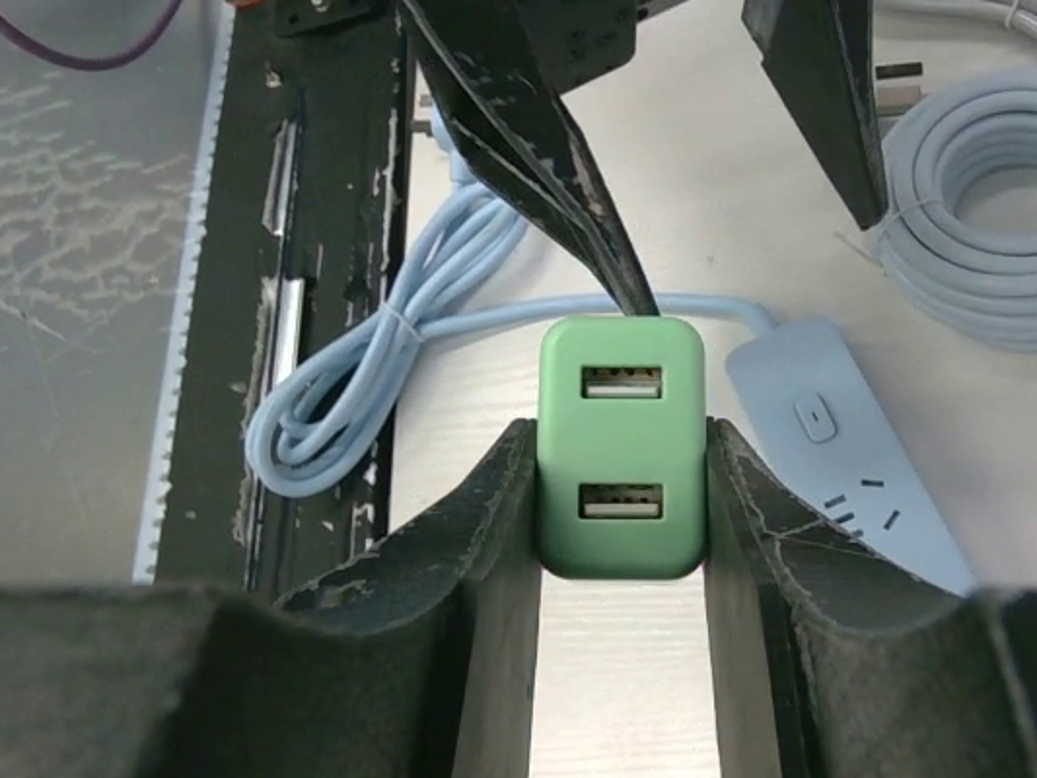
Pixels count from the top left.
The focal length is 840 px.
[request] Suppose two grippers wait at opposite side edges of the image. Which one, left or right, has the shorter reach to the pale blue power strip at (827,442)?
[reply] right
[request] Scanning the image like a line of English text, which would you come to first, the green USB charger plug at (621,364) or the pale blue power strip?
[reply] the green USB charger plug
